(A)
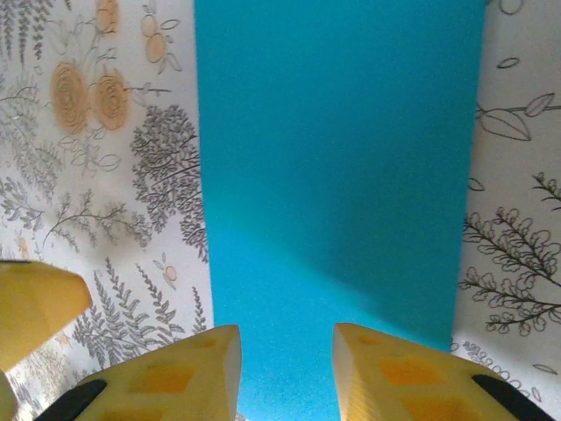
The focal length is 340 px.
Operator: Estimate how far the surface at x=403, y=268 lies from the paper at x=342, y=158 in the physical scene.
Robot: 1.5 in
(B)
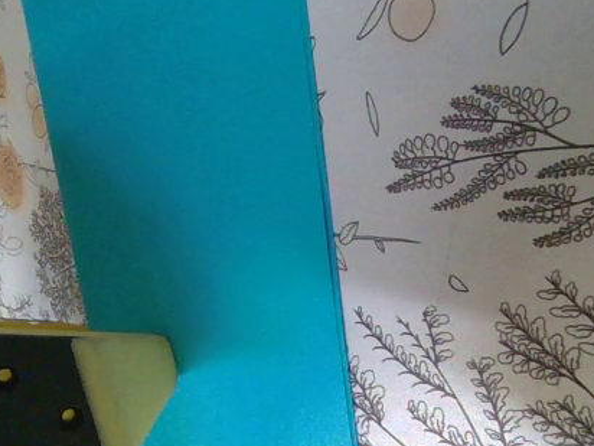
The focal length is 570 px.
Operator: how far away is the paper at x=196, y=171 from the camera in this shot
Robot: 5.6 in
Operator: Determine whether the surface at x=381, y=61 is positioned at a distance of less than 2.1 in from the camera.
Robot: no
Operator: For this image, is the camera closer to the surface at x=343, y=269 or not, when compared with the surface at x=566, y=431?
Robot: no
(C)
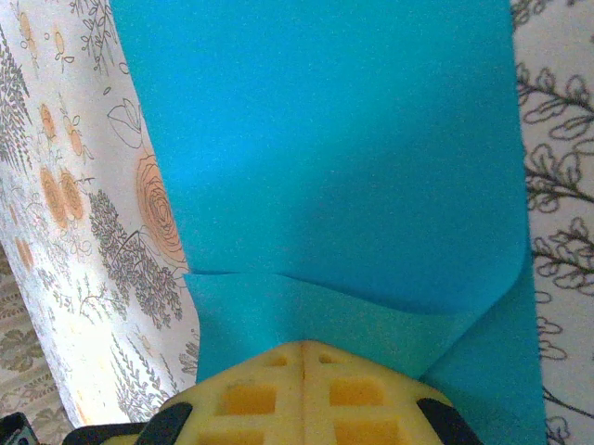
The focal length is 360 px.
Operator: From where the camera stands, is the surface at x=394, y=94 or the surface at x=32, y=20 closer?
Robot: the surface at x=394, y=94
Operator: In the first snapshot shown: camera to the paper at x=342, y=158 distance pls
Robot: 4.3 in
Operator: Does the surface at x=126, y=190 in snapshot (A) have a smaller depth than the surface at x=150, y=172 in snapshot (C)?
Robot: no
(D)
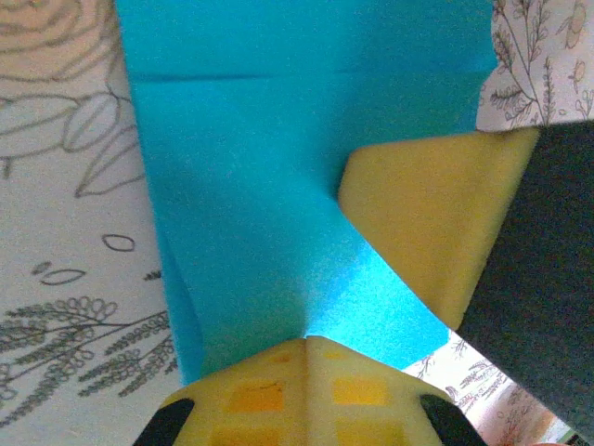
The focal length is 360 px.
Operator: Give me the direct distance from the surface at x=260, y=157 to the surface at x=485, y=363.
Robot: 6.3 in
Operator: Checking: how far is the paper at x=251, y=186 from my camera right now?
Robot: 2.9 in
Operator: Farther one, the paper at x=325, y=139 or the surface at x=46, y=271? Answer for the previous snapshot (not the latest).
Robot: the surface at x=46, y=271
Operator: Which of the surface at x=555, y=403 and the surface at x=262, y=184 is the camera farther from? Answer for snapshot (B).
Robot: the surface at x=262, y=184
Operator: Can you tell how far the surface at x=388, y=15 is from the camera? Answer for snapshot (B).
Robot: 4.2 in
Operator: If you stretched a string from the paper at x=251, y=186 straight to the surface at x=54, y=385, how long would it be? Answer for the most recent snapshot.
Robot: 2.0 in
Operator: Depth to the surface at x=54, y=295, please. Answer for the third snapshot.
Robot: 12.8 in
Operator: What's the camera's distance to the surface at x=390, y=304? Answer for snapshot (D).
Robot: 4.5 in
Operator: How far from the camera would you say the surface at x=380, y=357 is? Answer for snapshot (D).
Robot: 4.7 in
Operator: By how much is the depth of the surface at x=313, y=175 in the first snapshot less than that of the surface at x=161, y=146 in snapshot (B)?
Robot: 1.3 in
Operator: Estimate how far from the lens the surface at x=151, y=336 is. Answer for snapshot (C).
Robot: 6.9 in
